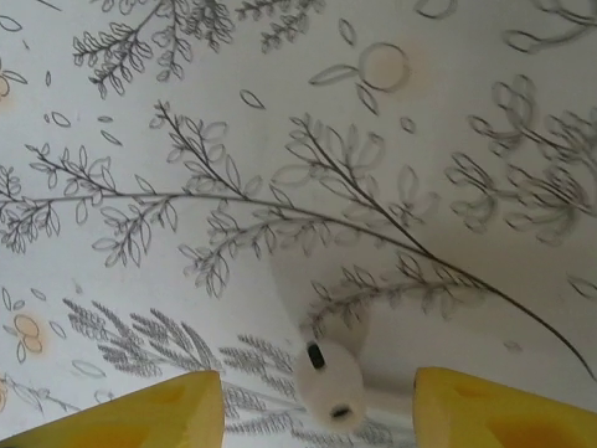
What is the depth value of the spot at pixel [26, 289]?
Options: 14.4 cm | 8.6 cm

14.4 cm

How far away does the spot at pixel [462, 178] sit from the point where this was shot?
Options: 4.3 cm | 44.0 cm | 20.3 cm | 9.3 cm

9.3 cm

How far back from the lens is the spot at pixel [253, 15]?
Options: 19.8 cm | 9.3 cm | 4.4 cm

9.3 cm

I'd like to know the distance between the spot at pixel [26, 289] and the spot at pixel [462, 178].
Options: 21.9 cm | 12.6 cm

12.6 cm

